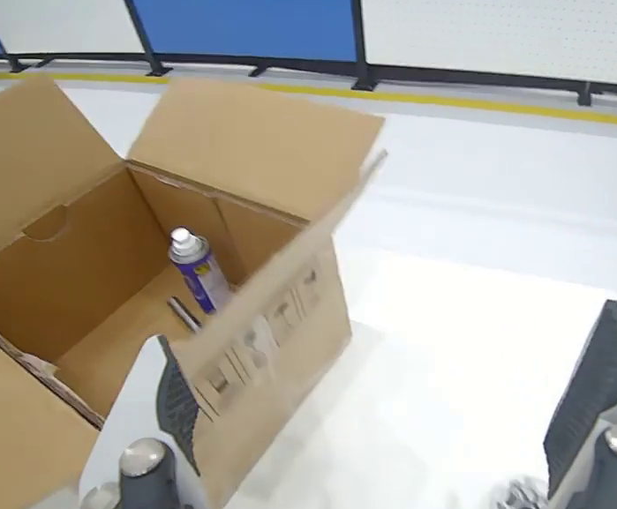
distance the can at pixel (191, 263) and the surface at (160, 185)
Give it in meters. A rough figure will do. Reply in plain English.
As the crow flies, the can at pixel (191, 263) to the surface at (160, 185) is 0.11 m.

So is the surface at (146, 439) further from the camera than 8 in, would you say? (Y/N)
N

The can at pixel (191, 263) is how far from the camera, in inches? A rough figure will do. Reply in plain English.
In this image, the depth of the can at pixel (191, 263) is roughly 20 in.

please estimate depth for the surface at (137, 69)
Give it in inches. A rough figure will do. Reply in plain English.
In camera coordinates, the surface at (137, 69) has a depth of 115 in.

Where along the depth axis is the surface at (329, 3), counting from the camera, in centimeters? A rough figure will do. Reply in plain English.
From the lens, the surface at (329, 3) is about 214 cm away.

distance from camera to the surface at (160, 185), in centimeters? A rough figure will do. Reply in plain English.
Measured from the camera, the surface at (160, 185) is 54 cm away.

